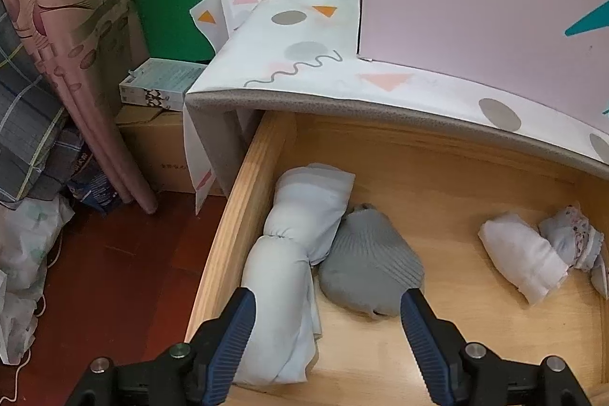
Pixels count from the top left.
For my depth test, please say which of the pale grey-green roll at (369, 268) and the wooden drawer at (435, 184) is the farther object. The wooden drawer.
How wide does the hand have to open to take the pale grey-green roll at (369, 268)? 7.6 cm.
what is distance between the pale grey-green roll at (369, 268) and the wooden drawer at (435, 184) 13.8 cm.
